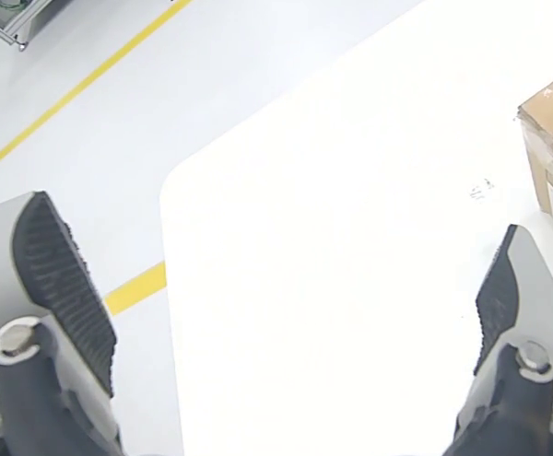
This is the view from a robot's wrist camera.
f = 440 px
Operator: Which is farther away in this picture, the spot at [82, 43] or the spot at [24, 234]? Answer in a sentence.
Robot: Seen from the camera, of the spot at [82, 43] and the spot at [24, 234] the further one is the spot at [82, 43].
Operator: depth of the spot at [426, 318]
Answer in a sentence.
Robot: The spot at [426, 318] sits 41 cm from the camera.
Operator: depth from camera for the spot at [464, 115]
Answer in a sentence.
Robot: The z-distance from the camera to the spot at [464, 115] is 46 cm.
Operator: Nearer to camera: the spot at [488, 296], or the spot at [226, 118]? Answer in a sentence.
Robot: In the depth comparison of the spot at [488, 296] and the spot at [226, 118], the closer one is the spot at [488, 296].
